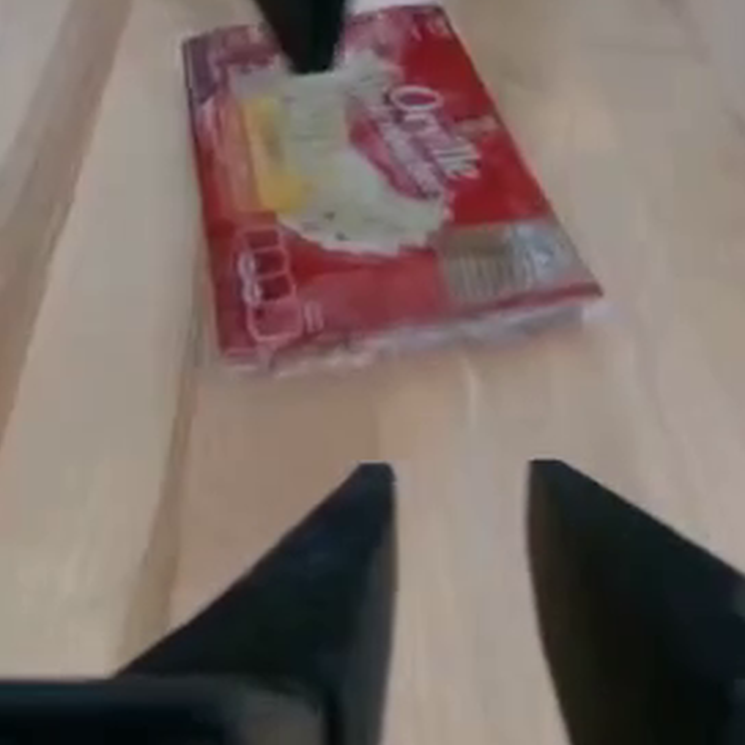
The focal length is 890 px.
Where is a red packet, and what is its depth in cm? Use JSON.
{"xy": [387, 239], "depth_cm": 25.3}
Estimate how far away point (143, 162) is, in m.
0.295
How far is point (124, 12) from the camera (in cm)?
36.4
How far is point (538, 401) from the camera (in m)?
0.229
